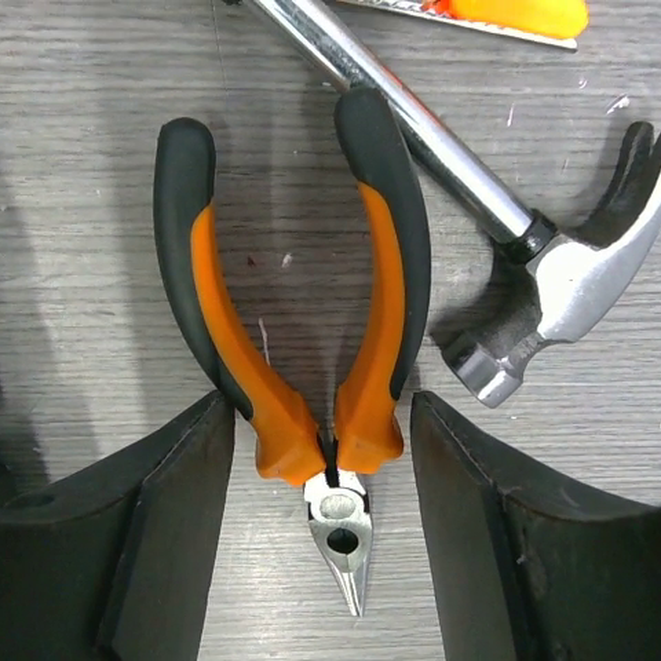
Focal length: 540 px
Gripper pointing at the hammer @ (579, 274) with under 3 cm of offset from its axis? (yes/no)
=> No
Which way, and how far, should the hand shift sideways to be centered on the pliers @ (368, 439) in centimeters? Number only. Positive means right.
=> 1.2
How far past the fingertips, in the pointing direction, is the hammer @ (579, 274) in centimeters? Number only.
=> 0.8
